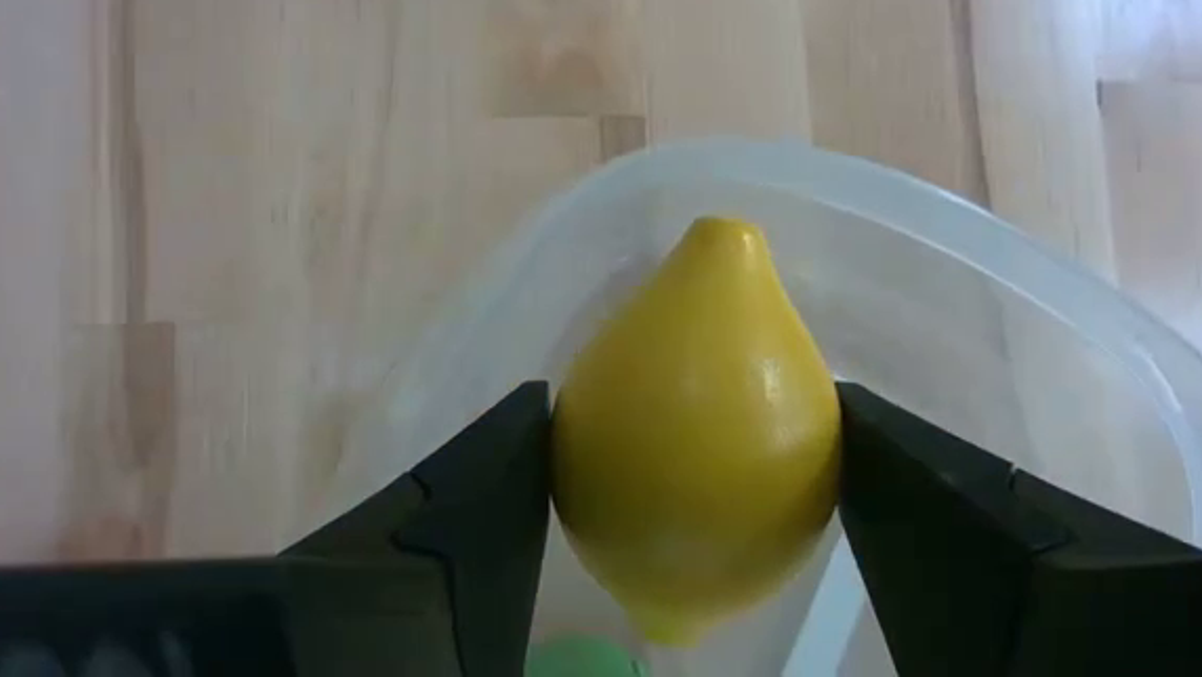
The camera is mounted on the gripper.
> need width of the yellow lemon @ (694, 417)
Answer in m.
Approximately 0.04 meters
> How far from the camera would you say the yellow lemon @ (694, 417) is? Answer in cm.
Approximately 8 centimeters
